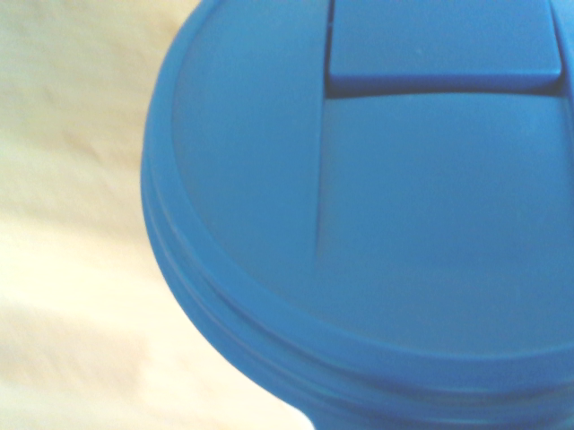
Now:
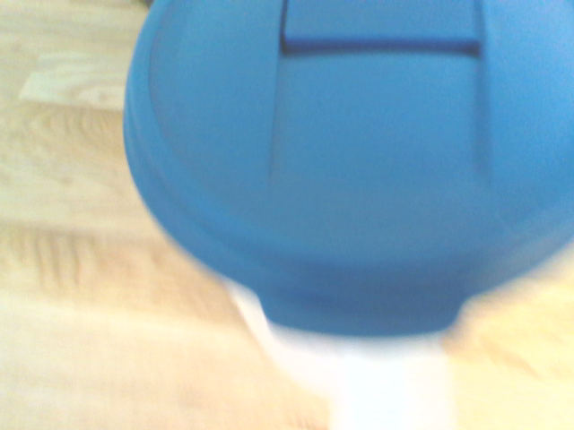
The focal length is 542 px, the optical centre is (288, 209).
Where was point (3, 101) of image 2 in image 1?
out of view
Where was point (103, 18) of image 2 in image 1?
out of view
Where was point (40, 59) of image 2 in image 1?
out of view
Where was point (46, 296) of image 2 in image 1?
out of view
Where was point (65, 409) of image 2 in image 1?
out of view
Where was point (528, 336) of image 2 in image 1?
[106, 139]
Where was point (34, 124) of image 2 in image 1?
out of view
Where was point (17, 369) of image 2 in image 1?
out of view
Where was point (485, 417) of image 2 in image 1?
[57, 190]
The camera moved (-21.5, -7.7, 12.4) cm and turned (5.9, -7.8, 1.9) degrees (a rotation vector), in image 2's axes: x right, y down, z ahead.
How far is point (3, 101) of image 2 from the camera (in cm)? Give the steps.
Match in image 1: out of view, so can't triangulate
Depth ≈ 40.4 cm
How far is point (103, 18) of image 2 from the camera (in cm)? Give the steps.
Match in image 1: out of view, so can't triangulate
Depth ≈ 43.5 cm
